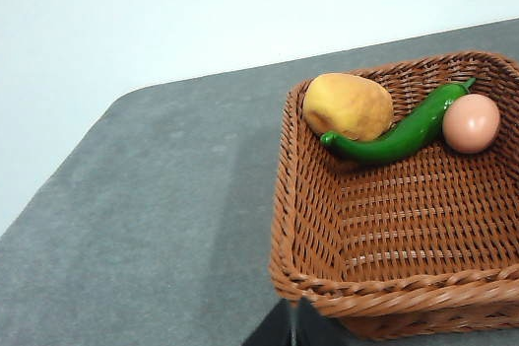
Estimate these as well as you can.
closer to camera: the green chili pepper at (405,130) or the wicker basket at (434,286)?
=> The wicker basket
